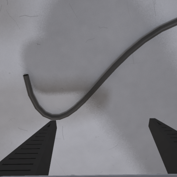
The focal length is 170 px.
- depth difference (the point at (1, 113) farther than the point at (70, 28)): 3.5 centimetres.
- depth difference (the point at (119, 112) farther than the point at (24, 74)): 2.6 centimetres.
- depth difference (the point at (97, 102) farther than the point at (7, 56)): 2.7 centimetres.
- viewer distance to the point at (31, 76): 16.3 centimetres.
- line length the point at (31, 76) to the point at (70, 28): 5.9 centimetres.
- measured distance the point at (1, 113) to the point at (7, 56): 6.7 centimetres.
